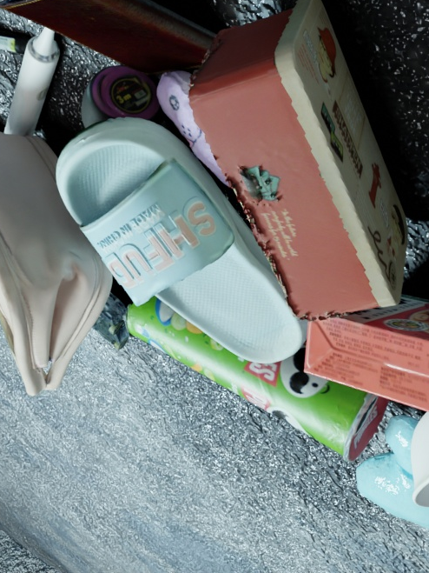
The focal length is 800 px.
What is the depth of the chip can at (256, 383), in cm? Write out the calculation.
Edge pixels: (133, 304), (370, 440)
True size parallel to the image plane ≈ 23.6 cm
Size in pixels = √((370 − 133)² + (440 − 304)²) = 273 px
Depth = focal length × true size ÷ size in pixels = 800 × 23.6 ÷ 273 = 69.2 cm
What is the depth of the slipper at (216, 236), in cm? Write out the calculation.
Edge pixels: (93, 124), (265, 363)
True size parallel to the image plane ≈ 21.4 cm
Size in pixels = √((265 − 93)² + (363 − 124)²) = 294 px
Depth = focal length × true size ÷ size in pixels = 800 × 21.4 ÷ 294 = 58.2 cm
